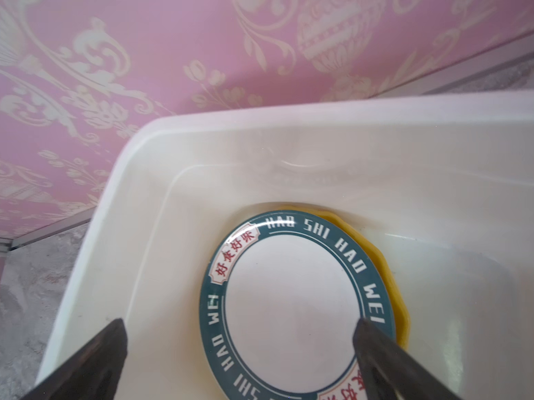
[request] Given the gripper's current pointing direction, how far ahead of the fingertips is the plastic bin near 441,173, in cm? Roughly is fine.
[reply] 6 cm.
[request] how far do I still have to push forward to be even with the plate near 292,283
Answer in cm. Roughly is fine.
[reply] 12 cm.
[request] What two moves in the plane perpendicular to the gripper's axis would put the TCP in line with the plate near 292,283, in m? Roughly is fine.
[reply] Right by 0.06 m; down by 0.09 m.
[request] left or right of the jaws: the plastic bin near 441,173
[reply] Right.
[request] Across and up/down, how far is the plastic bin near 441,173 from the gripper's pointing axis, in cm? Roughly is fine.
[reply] Right by 11 cm; up by 4 cm.
